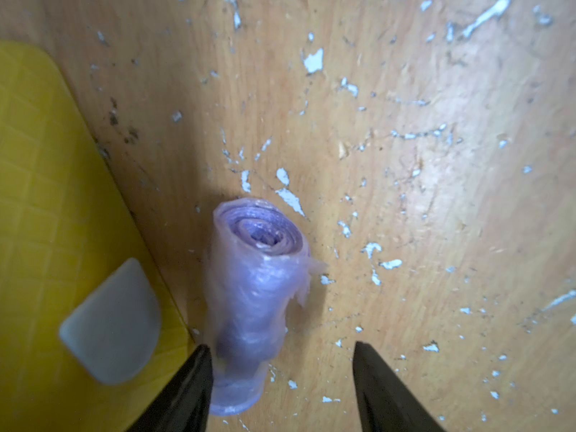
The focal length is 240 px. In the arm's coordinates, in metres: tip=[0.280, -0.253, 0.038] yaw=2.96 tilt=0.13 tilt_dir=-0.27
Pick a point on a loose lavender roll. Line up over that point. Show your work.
Loose lavender roll: pixel (254, 284)
Spot straight below the gripper: (279, 351)
Error right in the image ≈ -0.007 m
Error up in the image ≈ 0.034 m
Image right, in the arm's axes = (cos(yaw), sin(yaw)) = (cos(2.96), sin(2.96)) = (-0.984, 0.181)
Image up, in the arm's axes = (-sin(yaw), cos(yaw)) = (-0.181, -0.984)
Move = error right × image right + error up × image up = -0.007 × (-0.984, 0.181) + 0.034 × (-0.181, -0.984) = (0.001, -0.035) m
New position = tip + move = (0.280, -0.253) + (0.001, -0.035) = (0.281, -0.288) m
Length of the move = √(0.001² + (-0.035)²) = 0.035 m
Lined up before moving (within 0.02 m)? 0.035 ≥ 0.02, so no
